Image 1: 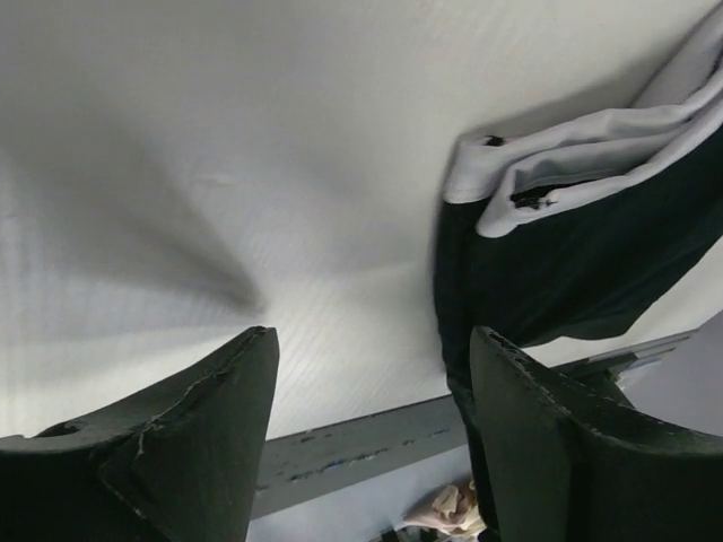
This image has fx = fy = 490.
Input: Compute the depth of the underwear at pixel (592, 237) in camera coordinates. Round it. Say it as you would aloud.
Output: nineteen centimetres
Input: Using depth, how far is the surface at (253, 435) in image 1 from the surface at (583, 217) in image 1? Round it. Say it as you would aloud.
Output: fourteen centimetres
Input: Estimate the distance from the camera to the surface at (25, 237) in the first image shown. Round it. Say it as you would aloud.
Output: ten centimetres
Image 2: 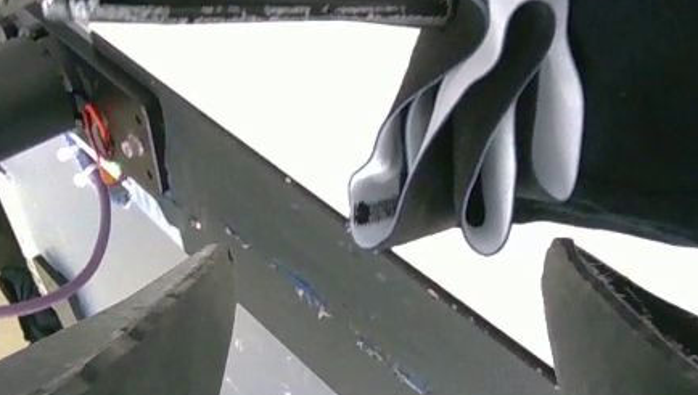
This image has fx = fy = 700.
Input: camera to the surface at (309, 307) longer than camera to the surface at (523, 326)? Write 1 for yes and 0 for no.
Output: 1
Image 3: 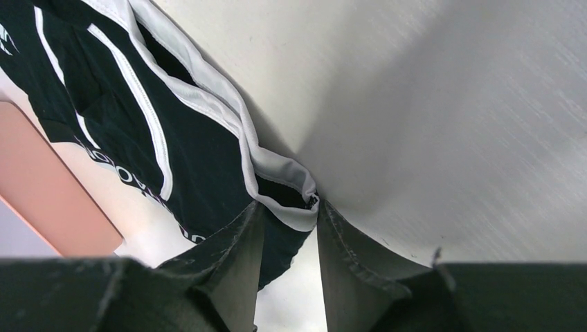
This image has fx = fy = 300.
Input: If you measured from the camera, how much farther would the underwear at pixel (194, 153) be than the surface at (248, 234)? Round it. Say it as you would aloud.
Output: eight centimetres
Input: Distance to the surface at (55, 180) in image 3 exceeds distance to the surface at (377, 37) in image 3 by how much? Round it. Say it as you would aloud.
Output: thirty-six centimetres
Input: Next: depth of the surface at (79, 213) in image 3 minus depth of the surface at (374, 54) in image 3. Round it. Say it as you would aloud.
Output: thirty-nine centimetres
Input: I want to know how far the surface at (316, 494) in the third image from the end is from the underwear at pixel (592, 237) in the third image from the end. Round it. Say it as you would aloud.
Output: twenty-nine centimetres
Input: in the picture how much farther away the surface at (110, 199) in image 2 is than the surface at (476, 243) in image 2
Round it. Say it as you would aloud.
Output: thirty-four centimetres
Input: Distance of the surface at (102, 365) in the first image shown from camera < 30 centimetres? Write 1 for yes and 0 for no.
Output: 1
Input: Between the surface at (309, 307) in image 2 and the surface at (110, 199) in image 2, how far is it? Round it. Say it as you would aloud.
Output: twenty-two centimetres
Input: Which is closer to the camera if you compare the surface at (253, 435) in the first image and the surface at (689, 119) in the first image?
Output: the surface at (253, 435) in the first image
